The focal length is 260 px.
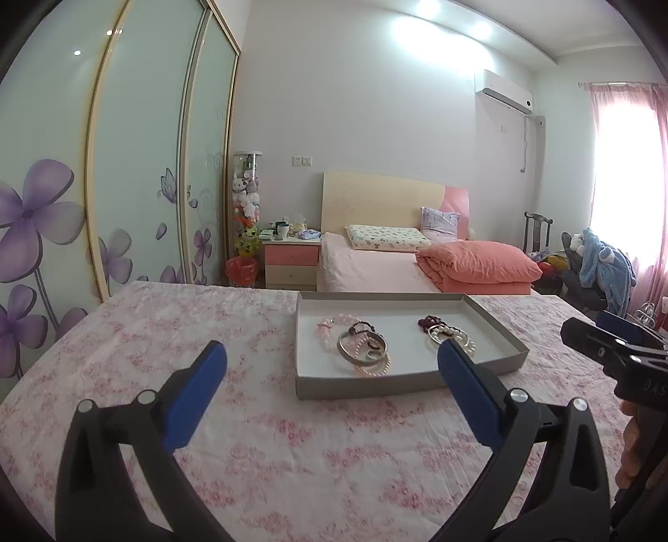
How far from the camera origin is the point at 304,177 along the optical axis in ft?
7.242

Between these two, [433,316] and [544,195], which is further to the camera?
[544,195]

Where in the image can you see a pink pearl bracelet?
(376, 369)

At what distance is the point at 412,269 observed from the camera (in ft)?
5.294

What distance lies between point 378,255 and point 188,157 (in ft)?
4.797

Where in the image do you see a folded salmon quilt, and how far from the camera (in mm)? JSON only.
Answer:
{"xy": [476, 265], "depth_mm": 1217}

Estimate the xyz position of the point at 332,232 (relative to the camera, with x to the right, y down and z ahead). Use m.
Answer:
(-0.001, -0.355, 2.303)

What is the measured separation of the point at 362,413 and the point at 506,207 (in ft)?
10.379

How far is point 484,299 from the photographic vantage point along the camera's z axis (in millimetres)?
533

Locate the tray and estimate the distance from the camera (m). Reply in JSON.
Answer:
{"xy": [401, 386], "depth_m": 0.259}

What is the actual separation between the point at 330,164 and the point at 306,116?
1.693 feet

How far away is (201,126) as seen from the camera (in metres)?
1.403

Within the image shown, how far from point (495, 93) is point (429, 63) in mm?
806

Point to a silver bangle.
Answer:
(361,348)

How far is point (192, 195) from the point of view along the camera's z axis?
146.4 centimetres

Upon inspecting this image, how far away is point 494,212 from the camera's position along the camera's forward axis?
97.82 inches

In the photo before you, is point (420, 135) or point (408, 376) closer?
point (408, 376)

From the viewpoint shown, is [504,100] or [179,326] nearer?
[179,326]

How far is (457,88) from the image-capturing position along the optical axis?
77.58 inches

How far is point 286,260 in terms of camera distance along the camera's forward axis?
206.5cm

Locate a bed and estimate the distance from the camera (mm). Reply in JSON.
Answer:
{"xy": [376, 267], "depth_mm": 1602}

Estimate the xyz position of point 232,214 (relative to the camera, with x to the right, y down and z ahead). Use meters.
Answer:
(-0.860, -0.498, 2.046)

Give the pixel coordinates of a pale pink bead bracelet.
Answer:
(330,327)
